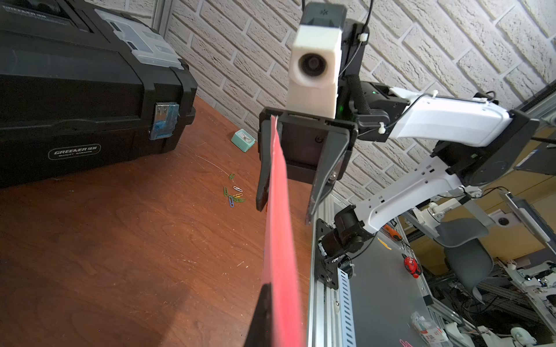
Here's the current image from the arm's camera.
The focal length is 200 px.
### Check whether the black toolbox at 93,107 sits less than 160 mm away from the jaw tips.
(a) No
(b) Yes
a

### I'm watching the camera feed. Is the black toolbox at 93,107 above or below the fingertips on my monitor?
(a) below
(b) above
b

